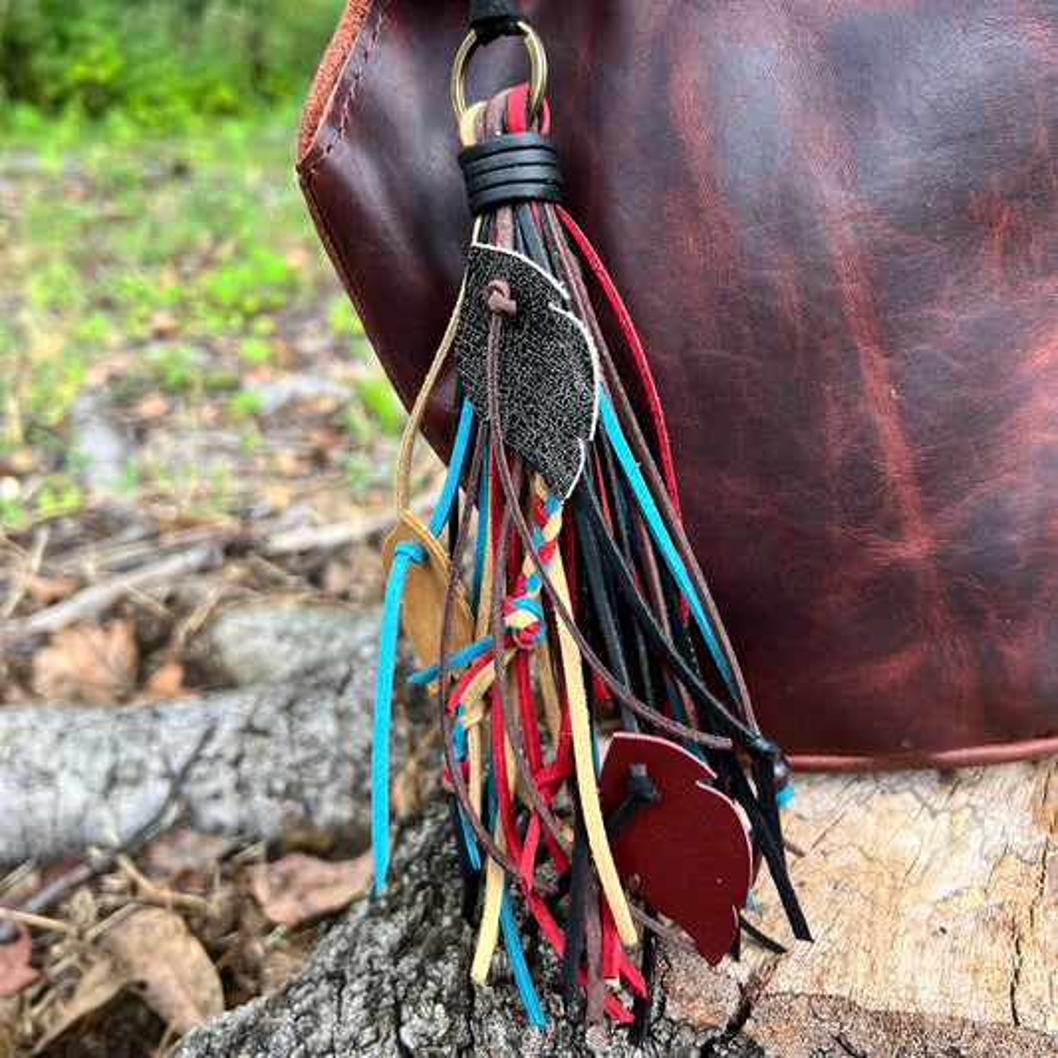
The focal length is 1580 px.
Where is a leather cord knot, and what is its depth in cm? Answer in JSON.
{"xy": [511, 171], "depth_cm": 37.9}
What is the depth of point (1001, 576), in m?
0.408
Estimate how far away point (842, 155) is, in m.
0.392
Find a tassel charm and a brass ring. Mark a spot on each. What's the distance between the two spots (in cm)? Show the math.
Tassel charm: pixel (572, 618), depth ≈ 37.3 cm
Brass ring: pixel (534, 70), depth ≈ 37.5 cm
Difference across the image ≈ 13.0 cm
Depth difference = 37.5 - 37.3 = 0.2 cm
Distance = √(difference across the image² + depth difference²) = √(13.0² + 0.2²) = 13.0 cm
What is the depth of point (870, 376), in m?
0.399
